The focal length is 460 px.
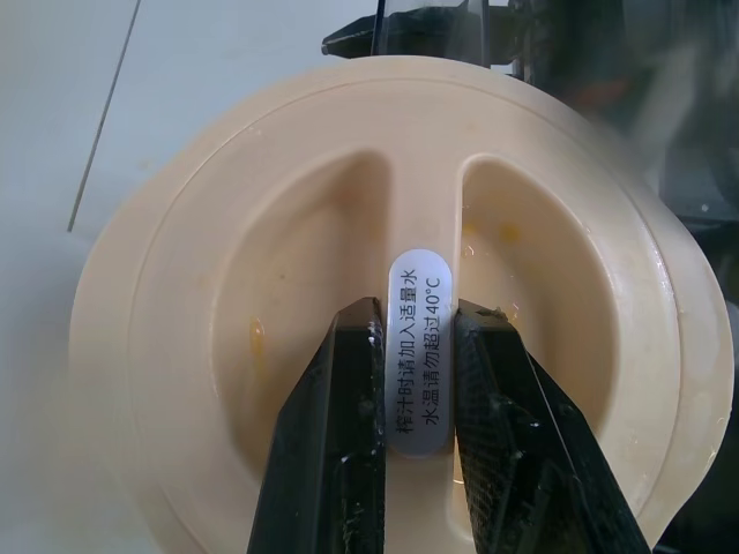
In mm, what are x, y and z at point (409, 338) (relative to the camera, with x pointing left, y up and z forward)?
(-9, -12, 88)

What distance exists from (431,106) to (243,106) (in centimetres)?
4.6

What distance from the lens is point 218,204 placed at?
10.3 cm

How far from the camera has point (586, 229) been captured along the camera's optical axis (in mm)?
106

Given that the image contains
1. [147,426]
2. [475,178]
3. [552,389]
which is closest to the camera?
[552,389]

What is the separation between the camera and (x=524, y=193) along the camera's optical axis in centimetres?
11.1

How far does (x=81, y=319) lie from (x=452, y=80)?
0.337ft

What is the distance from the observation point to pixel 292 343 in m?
0.113

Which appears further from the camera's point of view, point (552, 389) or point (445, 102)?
point (445, 102)

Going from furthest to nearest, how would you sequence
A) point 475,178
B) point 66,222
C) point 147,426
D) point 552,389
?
point 66,222
point 475,178
point 147,426
point 552,389

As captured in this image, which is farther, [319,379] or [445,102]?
[445,102]

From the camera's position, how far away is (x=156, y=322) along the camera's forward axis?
0.096 m

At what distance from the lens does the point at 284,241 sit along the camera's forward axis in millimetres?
113

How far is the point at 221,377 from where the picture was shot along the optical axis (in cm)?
9.9

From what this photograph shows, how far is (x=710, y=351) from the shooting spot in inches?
3.91

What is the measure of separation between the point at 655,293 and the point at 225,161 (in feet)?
0.339

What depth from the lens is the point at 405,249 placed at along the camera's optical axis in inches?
3.84

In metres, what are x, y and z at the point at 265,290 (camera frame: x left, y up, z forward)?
(0.025, -0.003, 0.113)

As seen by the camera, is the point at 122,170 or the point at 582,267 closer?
the point at 582,267

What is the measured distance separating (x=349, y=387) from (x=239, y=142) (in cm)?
6.8

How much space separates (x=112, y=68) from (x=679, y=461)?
332mm

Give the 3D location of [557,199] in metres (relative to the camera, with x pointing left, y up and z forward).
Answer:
(-0.046, 0.019, 0.108)

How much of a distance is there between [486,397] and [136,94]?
292mm
